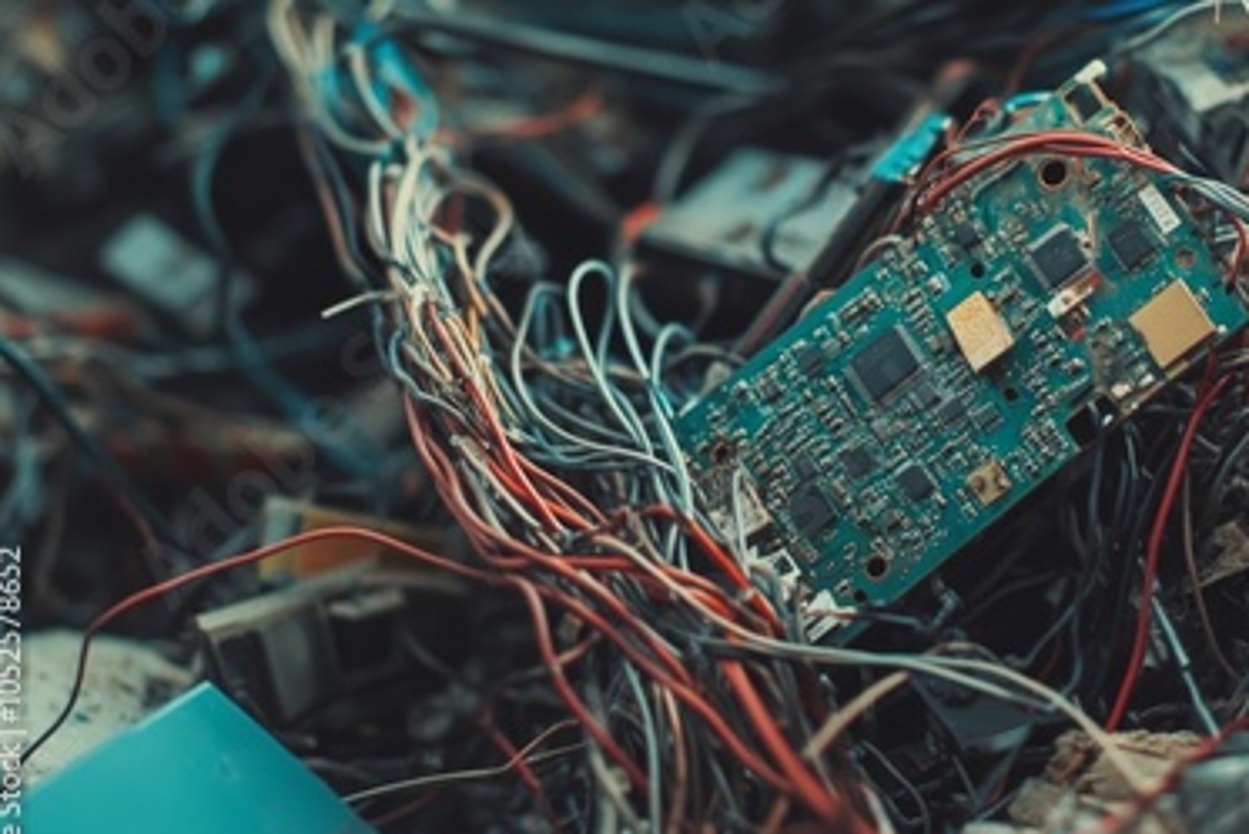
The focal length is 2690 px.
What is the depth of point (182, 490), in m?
0.659
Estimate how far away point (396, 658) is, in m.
0.553
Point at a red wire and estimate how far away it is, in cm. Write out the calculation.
Pixel: (1156, 554)
Opposite edges: (1113, 728), (1207, 383)
Size in pixels = sqrt((1207 - 1113)^2 + (728 - 383)^2) = 358 px
Real size: about 6.5 cm
Depth = focal length * real size / size in pixels = 2690 * 6.5 / 358 = 48.8 cm
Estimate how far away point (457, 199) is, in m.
0.585
